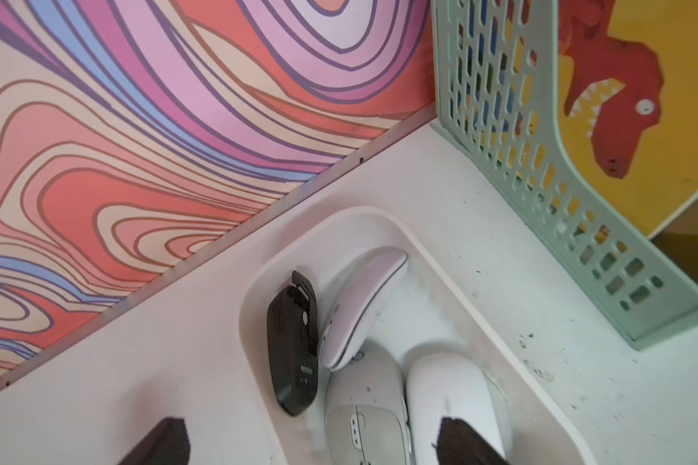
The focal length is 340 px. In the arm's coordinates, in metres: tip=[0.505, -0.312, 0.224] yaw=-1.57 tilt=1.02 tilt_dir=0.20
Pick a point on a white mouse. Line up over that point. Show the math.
White mouse: at (367, 436)
Where the gripper would land: (387, 450)
Error right in the picture ≈ -0.012 m
Error up in the picture ≈ 0.009 m
Picture right, in the arm's axes = (cos(yaw), sin(yaw)) = (cos(-1.57), sin(-1.57)) = (0.001, -1.000)
Picture up, in the arm's axes = (-sin(yaw), cos(yaw)) = (1.000, 0.001)
Move = error right × picture right + error up × picture up = -0.012 × (0.001, -1.000) + 0.009 × (1.000, 0.001) = (0.009, 0.012) m
New position = tip + move = (0.505, -0.312) + (0.009, 0.012) = (0.514, -0.300) m
Distance to move = √(0.009² + 0.012²) = 0.015 m
Lined up already (within 0.02 m)? 0.015 < 0.02, so yes
